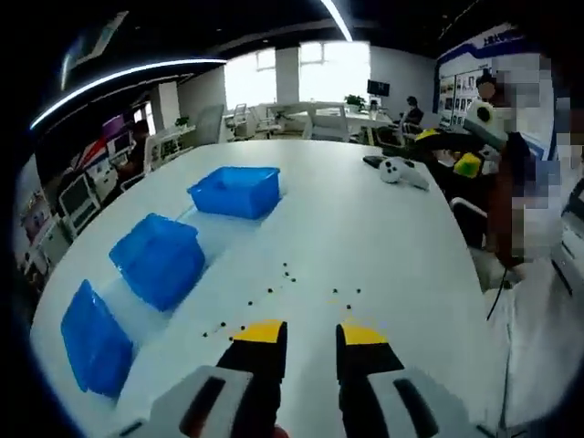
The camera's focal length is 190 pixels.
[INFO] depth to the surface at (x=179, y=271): 20.9 centimetres
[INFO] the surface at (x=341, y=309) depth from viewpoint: 20.2 centimetres
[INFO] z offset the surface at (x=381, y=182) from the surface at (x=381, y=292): 23.0 centimetres
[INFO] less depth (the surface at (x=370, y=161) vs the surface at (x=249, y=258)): the surface at (x=249, y=258)
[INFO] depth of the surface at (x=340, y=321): 19.2 centimetres
